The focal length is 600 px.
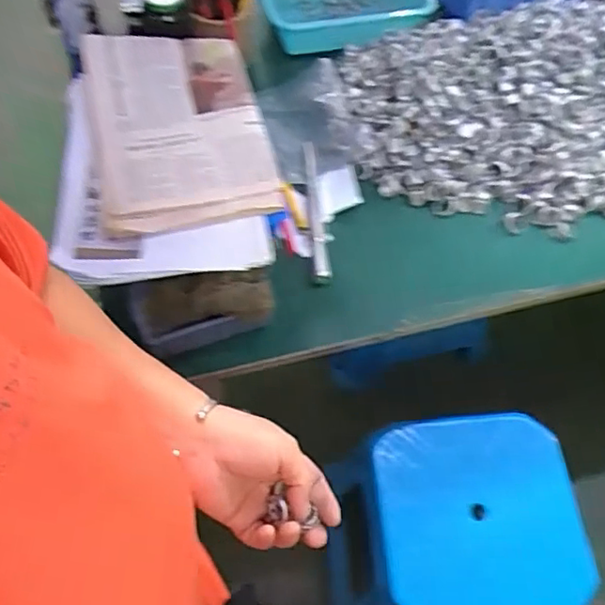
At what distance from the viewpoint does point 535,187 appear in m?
0.831

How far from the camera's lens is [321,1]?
1216mm

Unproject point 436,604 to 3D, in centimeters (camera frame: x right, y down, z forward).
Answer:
(18.1, 40.9, 80.5)

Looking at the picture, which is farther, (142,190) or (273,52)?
(273,52)

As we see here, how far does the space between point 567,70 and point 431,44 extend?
0.205 m

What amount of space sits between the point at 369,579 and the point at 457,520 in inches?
10.46

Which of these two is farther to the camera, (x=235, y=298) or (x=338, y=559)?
(x=338, y=559)

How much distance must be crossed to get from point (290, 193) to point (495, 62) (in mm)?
367

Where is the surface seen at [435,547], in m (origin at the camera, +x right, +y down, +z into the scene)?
(0.189, 0.347, 0.844)

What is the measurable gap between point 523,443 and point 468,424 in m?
0.085

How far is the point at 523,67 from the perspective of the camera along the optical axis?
0.863 meters

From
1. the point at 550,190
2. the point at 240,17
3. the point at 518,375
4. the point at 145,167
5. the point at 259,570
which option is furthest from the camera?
the point at 518,375

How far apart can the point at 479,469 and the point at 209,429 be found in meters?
0.605

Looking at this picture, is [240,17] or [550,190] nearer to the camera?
[550,190]

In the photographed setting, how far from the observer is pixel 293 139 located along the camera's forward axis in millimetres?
922

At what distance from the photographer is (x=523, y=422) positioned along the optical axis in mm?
926

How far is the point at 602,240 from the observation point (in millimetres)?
804

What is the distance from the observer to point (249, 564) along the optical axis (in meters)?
1.111

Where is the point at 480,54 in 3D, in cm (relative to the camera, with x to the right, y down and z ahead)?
(26.7, -37.2, 89.1)

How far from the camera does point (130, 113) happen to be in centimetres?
78.6

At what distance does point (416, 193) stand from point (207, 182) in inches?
11.86

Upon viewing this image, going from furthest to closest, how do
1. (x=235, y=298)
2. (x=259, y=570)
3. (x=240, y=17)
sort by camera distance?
1. (x=259, y=570)
2. (x=240, y=17)
3. (x=235, y=298)

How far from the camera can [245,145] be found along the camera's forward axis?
764 mm
